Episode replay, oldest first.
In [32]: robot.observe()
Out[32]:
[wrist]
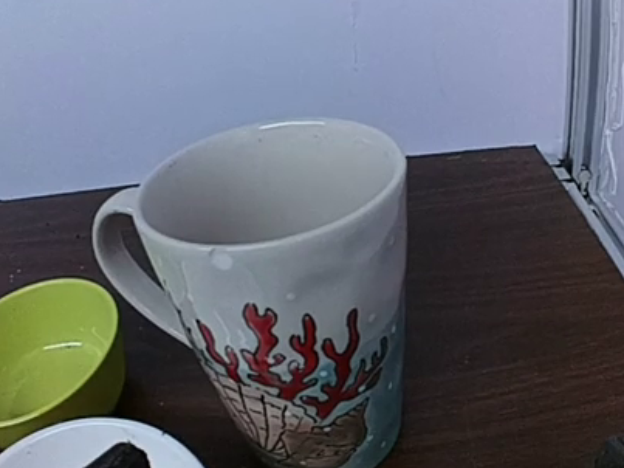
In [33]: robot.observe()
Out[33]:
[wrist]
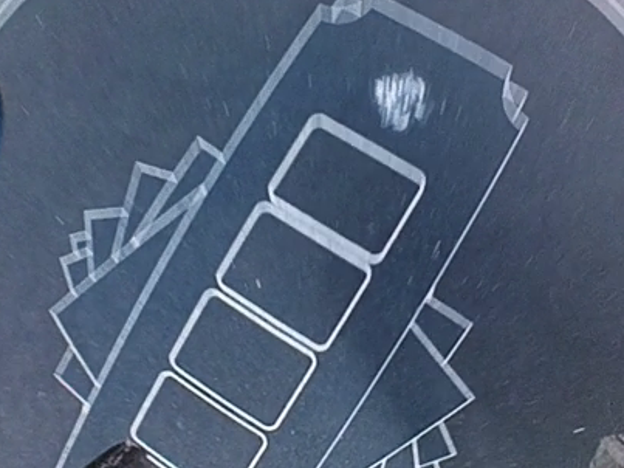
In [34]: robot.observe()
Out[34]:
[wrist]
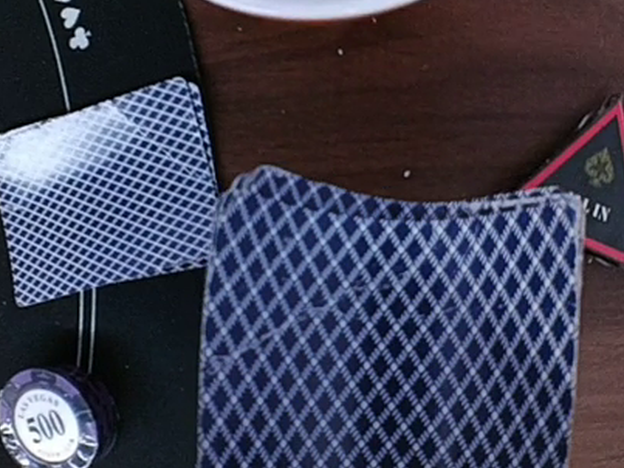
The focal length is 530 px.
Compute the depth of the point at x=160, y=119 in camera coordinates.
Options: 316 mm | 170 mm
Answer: 170 mm
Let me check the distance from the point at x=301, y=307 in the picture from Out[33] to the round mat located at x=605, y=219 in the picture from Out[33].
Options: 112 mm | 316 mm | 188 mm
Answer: 112 mm
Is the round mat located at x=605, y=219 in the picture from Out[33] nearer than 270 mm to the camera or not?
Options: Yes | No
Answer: Yes
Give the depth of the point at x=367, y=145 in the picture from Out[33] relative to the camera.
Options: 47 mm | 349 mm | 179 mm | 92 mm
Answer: 179 mm
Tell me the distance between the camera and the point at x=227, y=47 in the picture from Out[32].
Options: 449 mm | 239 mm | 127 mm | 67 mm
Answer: 449 mm
